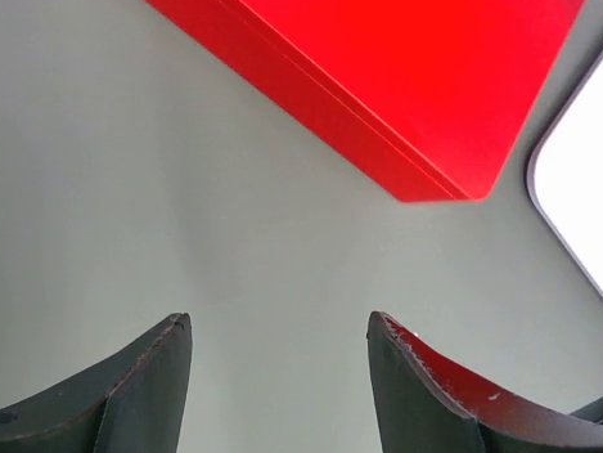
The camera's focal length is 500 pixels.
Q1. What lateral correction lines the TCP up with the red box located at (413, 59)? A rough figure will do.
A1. Right 7cm

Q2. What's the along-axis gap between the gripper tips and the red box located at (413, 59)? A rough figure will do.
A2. 17cm

